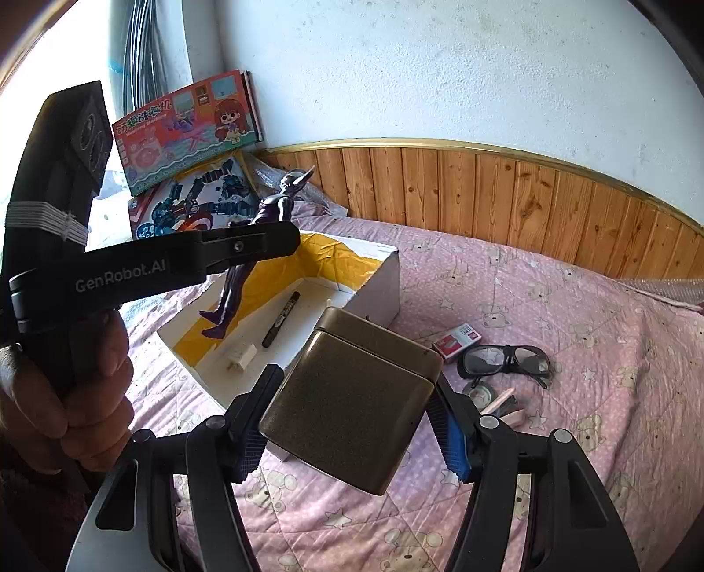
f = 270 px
(1) Camera-to-pink bedspread at <572, 308> range? Use a full sentence.
Solution: The range from the camera to the pink bedspread at <572, 308> is 38.3 centimeters.
(2) please estimate depth for the tape roll at <480, 390>
Use a full sentence.
Solution: From where the picture was taken, the tape roll at <480, 390> is about 31.2 centimeters away.
(3) Need to know how much deeper the spot at pixel <381, 141> is than the bronze metal tin at <352, 418>. Use a full sentence.
Solution: How much farther the spot at pixel <381, 141> is than the bronze metal tin at <352, 418> from the camera: 51.3 centimeters.
(4) From the camera, how far is the spot at pixel <502, 108>? Use a full sentence.
Solution: The depth of the spot at pixel <502, 108> is 38.6 centimeters.
(5) Say which is more distant from the camera: the small red box at <458, 341> or the spot at pixel <320, 276>. Use a full sentence.
Solution: For the small red box at <458, 341> versus the spot at pixel <320, 276>, the deeper object is the spot at pixel <320, 276>.
(6) Depth to the spot at pixel <284, 135>, please. Use a full sentence.
Solution: The range from the camera to the spot at pixel <284, 135> is 73.4 centimeters.
(7) How far is the spot at pixel <344, 82> from me, looking through this camera? Use a full sentence.
Solution: From the lens, the spot at pixel <344, 82> is about 52.7 centimeters away.
